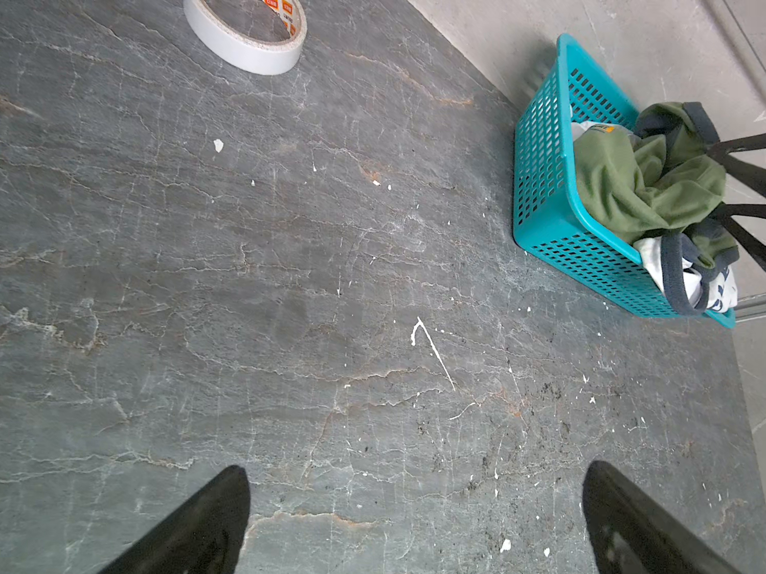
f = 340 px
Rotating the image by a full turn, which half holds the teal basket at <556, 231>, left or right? right
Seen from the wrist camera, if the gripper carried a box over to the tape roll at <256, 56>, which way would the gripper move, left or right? left
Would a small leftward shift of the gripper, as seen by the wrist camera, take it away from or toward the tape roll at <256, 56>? toward
